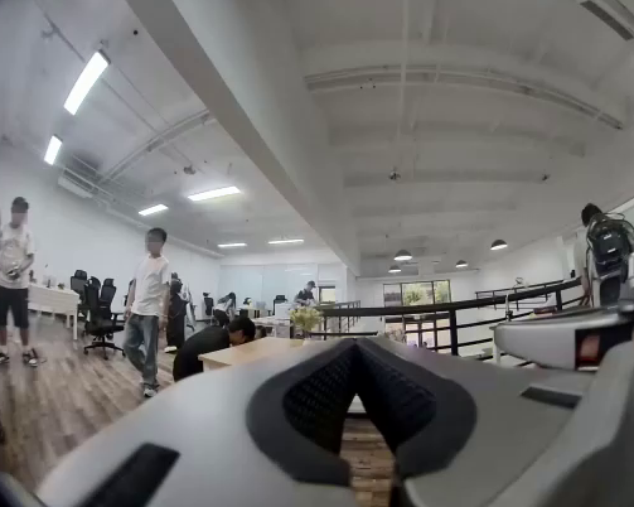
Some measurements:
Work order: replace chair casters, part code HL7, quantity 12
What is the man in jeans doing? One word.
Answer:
Walking
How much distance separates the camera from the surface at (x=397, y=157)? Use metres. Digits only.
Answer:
2.88
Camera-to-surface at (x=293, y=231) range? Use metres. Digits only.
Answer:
6.40
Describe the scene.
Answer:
A wide-angle view shows a bright, white-walled office with a wood-look floor, black office chairs and several people. Two people in white shirts are on the left, and someone in black is bent over near a light wooden table. Large grey and black gripper parts fill the foreground, and a black railing runs along the right.
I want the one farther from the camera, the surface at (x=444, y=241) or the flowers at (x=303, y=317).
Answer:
surface at (x=444, y=241)
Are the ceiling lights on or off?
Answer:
The ceiling lights are on.
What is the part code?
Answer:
The part code is HL7.
